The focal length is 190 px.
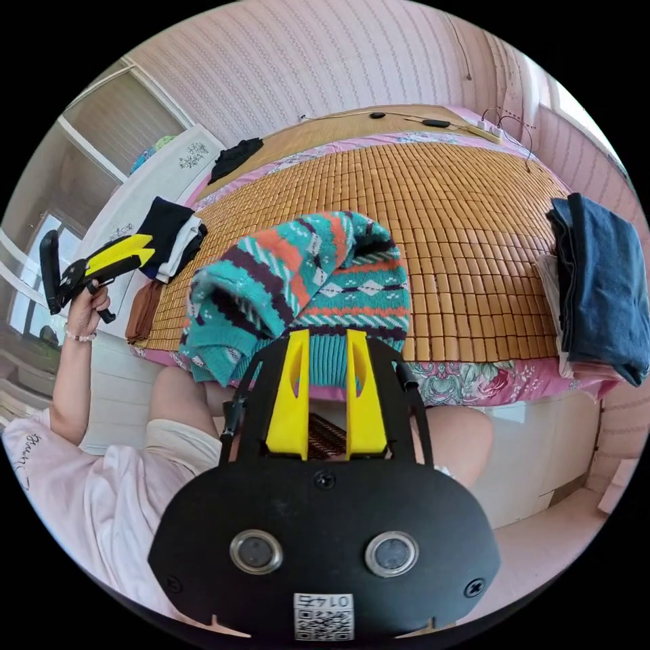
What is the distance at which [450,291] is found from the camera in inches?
12.17

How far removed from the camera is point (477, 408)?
26.4 cm

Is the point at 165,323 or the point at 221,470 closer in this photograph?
the point at 221,470

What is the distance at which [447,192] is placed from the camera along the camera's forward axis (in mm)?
381

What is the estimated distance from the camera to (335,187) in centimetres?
52.0

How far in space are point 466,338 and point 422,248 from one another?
0.679 ft

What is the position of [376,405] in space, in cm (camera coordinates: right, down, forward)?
(2.0, 3.1, 7.2)

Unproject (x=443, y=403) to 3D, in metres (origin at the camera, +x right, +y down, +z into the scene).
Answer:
(0.212, 0.131, 0.288)

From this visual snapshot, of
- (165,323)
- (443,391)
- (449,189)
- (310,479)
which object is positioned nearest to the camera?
(310,479)

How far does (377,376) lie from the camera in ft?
0.278

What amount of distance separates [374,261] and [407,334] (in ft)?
0.517

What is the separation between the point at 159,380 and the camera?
18.08 inches

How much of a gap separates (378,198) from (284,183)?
0.445 metres

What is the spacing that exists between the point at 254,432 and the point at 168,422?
48.8cm

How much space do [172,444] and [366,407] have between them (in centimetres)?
47.0

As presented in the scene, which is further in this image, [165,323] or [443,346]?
[165,323]

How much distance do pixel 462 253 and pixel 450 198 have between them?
211mm

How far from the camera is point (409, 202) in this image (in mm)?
407

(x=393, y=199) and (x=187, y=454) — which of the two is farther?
(x=393, y=199)

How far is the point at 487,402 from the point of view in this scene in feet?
0.832

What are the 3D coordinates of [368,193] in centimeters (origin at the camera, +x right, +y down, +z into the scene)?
(12.4, -40.0, 46.1)

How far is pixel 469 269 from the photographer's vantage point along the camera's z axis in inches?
12.02

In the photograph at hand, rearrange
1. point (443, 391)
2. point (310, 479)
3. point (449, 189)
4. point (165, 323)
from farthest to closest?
point (165, 323) → point (449, 189) → point (443, 391) → point (310, 479)
